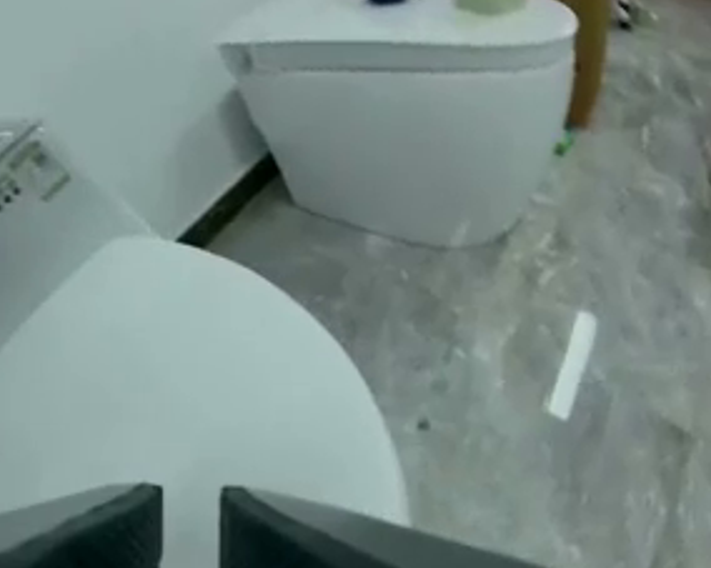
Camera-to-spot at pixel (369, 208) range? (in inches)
About 37.3 inches from the camera.
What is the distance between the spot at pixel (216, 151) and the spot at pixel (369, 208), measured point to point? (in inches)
approx 17.8 inches
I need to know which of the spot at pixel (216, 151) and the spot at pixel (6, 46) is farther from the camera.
It would be the spot at pixel (216, 151).
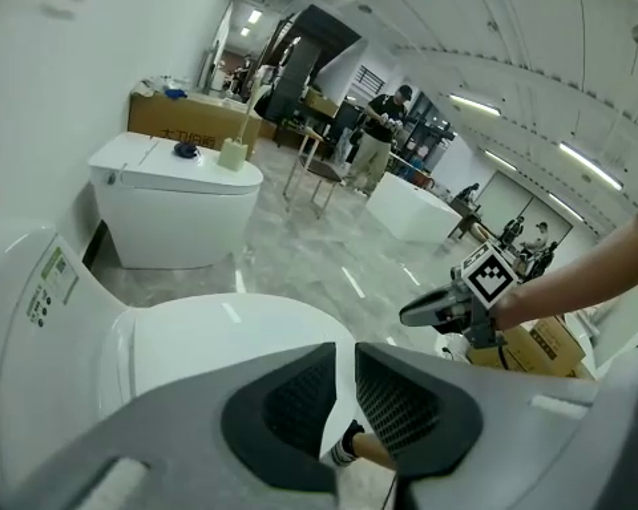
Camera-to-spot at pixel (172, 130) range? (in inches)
About 38.0 inches from the camera.
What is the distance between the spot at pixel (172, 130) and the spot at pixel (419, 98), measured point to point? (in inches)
approx 228.9 inches
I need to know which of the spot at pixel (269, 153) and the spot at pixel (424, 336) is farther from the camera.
It would be the spot at pixel (269, 153).
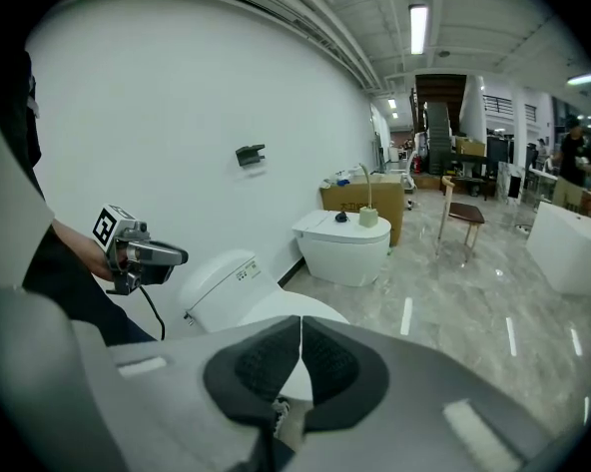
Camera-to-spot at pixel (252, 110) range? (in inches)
About 34.2 inches from the camera.
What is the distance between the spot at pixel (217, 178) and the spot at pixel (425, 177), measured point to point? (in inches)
approx 163.8 inches
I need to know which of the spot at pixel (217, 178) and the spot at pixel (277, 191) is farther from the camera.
It would be the spot at pixel (277, 191).
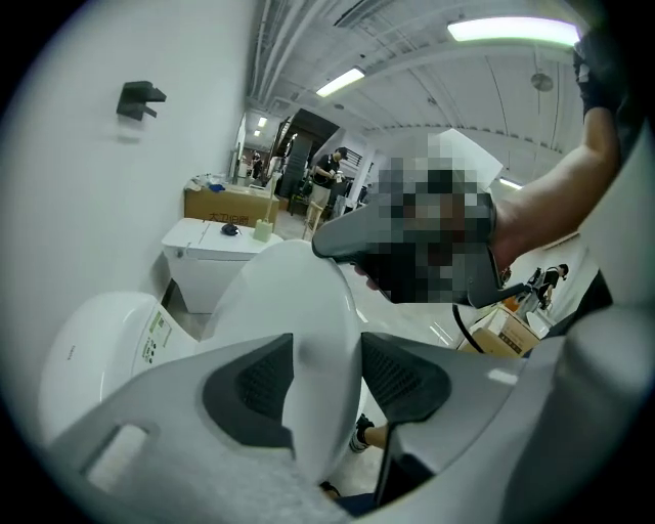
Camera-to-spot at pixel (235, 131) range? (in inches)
About 112.6 inches from the camera.
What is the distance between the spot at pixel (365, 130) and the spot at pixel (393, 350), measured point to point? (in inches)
approx 216.2 inches
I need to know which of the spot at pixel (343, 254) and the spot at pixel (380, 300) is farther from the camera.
It would be the spot at pixel (380, 300).
